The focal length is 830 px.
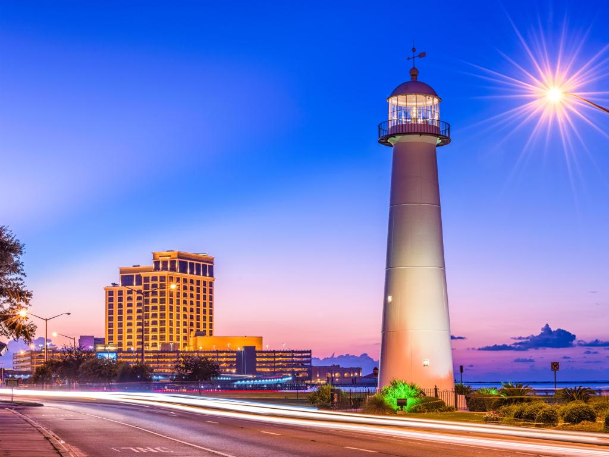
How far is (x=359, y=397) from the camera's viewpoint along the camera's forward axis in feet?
156

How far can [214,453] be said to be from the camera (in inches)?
880

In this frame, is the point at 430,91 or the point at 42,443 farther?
the point at 430,91

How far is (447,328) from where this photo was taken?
47.1 meters

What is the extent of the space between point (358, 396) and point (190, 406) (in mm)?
11283

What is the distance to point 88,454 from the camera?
2141 cm

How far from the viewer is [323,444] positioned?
2522 cm

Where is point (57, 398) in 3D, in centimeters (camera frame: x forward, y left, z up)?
(6794, 2014, -1392)

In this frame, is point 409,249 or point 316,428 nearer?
point 316,428

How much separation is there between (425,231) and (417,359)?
7.18 meters

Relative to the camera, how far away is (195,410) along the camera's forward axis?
4816cm

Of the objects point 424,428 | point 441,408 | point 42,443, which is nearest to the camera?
point 42,443

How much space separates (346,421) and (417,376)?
33.2ft

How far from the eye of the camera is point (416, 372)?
151 ft

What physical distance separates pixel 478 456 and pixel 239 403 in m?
33.3

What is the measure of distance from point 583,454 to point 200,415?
25.4 m

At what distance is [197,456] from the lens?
21.5 m

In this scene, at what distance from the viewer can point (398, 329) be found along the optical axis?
153 ft

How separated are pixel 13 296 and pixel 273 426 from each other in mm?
14949

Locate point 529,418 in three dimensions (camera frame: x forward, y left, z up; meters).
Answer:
(34.88, -9.44, -7.95)

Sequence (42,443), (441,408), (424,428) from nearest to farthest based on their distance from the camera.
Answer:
1. (42,443)
2. (424,428)
3. (441,408)

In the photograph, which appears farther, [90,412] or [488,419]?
[90,412]

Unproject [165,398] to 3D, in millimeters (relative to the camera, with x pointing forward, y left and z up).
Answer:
(61500, 10272, -12560)
